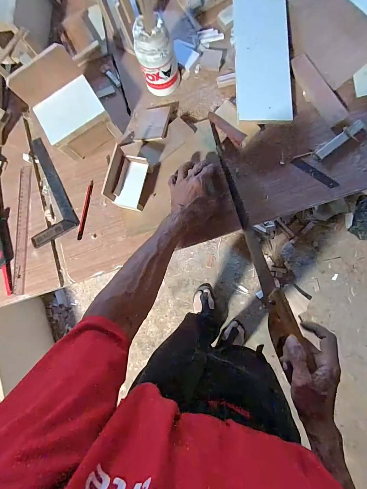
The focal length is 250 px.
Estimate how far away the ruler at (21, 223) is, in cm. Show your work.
Edges: (26, 165), (17, 296)
True size parallel to the image plane ≈ 30.7 cm
Size in pixels = √((26 - 17)² + (296 - 165)²) = 131 px
Distance from the camera = focal length · true size / size in pixels = 250 · 30.7 / 131 = 58.6 cm
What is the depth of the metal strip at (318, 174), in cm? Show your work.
Edges: (294, 158), (334, 188)
True size parallel to the image plane ≈ 10.3 cm
Size in pixels = √((334 - 294)² + (188 - 158)²) = 50 px
Distance from the camera = focal length · true size / size in pixels = 250 · 10.3 / 50 = 51.5 cm
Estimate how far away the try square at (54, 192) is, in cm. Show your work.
Edges: (40, 137), (40, 247)
True size parallel to the image plane ≈ 26.0 cm
Size in pixels = 247 - 137 = 110 px
Distance from the camera = focal length · true size / size in pixels = 250 · 26.0 / 110 = 59.1 cm
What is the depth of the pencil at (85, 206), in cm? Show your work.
Edges: (91, 180), (78, 240)
True size parallel to the image plane ≈ 14.1 cm
Size in pixels = √((91 - 78)² + (240 - 180)²) = 61 px
Distance from the camera = focal length · true size / size in pixels = 250 · 14.1 / 61 = 57.8 cm
